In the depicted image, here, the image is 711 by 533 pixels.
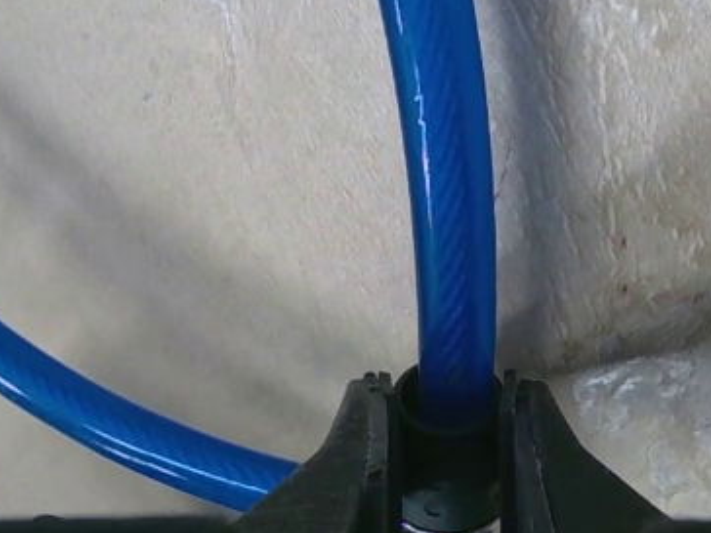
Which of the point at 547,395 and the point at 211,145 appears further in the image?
the point at 211,145

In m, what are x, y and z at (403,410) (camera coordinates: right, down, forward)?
(0.008, 0.023, 0.138)

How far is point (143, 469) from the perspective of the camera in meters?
0.18

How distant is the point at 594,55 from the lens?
11.7 centimetres

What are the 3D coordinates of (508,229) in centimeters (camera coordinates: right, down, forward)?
(2.6, -0.6, 14.3)

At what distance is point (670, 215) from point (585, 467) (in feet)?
0.13

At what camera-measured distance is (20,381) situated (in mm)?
182

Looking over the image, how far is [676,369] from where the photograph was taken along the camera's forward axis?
0.14 metres

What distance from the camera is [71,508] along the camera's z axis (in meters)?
0.33

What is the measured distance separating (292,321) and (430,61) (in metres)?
0.09

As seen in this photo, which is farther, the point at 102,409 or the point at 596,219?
the point at 102,409

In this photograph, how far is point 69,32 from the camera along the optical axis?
0.18m

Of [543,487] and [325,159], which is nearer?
[543,487]

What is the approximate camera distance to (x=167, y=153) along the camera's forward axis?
18.5cm

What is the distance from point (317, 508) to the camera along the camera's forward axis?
100 millimetres

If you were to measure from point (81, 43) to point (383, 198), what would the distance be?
0.07 m

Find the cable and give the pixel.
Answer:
(438, 114)

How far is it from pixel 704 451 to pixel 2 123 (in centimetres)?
17.6
